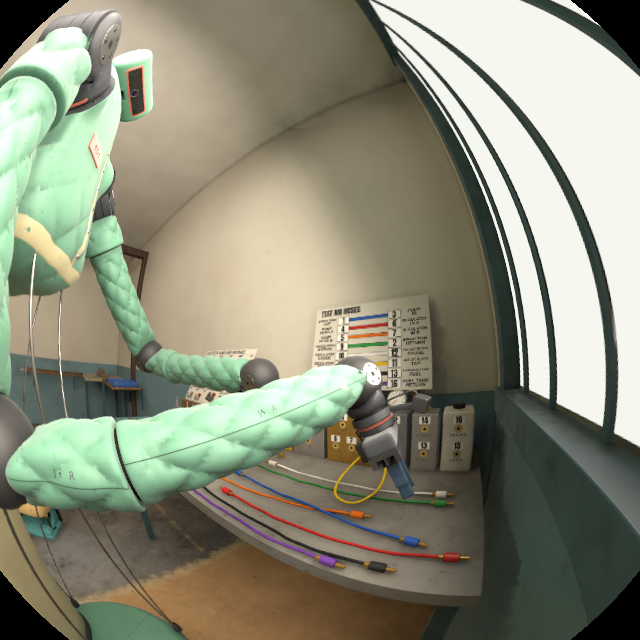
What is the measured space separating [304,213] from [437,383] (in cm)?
94.2

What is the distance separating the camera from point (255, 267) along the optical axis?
1239mm

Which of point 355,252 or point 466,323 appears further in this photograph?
point 355,252

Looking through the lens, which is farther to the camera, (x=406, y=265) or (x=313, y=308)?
(x=313, y=308)

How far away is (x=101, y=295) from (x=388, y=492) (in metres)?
4.309

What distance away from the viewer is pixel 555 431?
120mm

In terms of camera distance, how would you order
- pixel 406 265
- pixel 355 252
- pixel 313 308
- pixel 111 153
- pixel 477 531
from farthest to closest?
pixel 111 153 > pixel 313 308 > pixel 355 252 > pixel 406 265 > pixel 477 531

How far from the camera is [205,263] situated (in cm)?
154.7

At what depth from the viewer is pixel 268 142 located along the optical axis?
1427 mm

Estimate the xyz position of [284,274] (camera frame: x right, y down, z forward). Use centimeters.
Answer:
(-16.5, -21.2, 111.8)

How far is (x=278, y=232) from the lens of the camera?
1.186m

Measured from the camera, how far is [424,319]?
0.713 metres

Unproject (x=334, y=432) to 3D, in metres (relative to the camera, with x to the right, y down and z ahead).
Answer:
(0.043, 0.334, 0.675)

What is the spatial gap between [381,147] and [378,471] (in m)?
1.282

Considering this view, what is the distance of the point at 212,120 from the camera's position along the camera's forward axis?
114.3 centimetres

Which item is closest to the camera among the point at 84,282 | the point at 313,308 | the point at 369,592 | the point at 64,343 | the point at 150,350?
the point at 369,592

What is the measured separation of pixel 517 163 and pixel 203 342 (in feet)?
5.271

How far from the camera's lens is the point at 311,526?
0.333m

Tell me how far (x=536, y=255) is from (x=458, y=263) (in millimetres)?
587

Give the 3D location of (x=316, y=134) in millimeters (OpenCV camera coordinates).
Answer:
(-21, -1110, 1174)

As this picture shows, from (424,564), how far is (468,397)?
55.4cm

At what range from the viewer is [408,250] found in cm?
81.8

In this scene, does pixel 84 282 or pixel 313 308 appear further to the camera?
pixel 84 282
